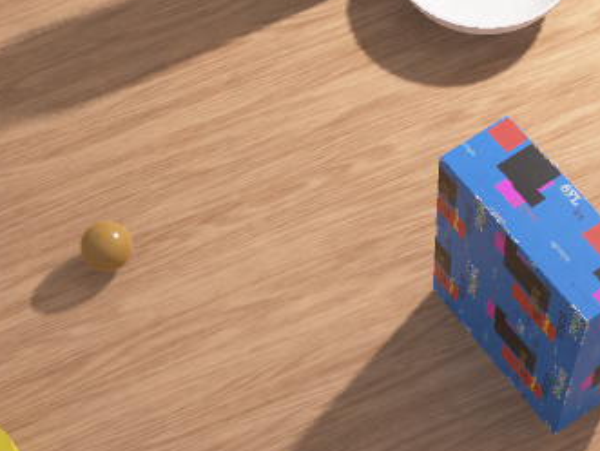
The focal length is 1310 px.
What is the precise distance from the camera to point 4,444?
40.38 inches

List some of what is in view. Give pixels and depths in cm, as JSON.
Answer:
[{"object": "ball", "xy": [106, 247], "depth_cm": 108.6}]

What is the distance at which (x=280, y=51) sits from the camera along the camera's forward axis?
1225mm

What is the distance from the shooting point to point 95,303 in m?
1.105

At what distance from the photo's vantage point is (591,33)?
1213mm

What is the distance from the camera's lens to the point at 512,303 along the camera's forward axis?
3.099ft
